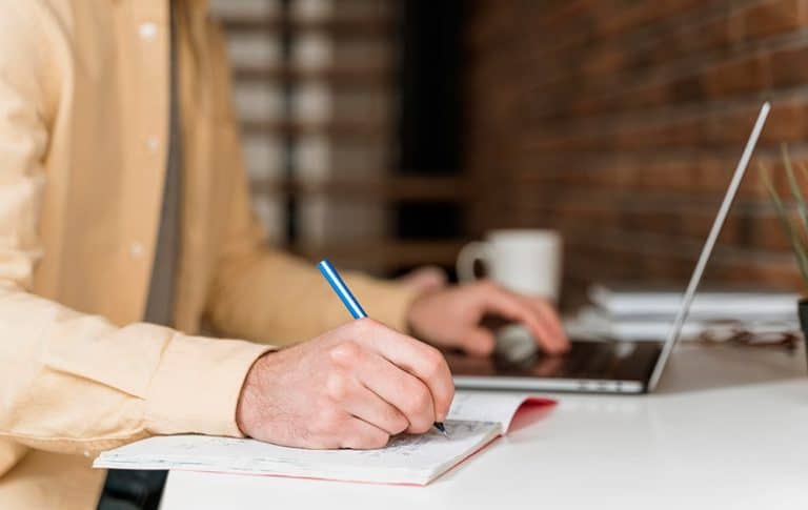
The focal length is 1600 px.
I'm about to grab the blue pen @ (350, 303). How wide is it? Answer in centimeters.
Looks like 0.8 cm.
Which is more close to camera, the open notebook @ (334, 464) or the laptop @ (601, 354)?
Pretty sure it's the open notebook.
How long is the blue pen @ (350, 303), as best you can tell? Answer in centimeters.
I'd say 14.0 cm.
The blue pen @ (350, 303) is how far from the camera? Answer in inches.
Looks like 41.4 in.
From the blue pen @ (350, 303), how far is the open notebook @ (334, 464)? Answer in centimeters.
That's roughly 14.9 cm.
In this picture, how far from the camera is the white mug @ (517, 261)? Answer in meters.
That's 1.715 m.
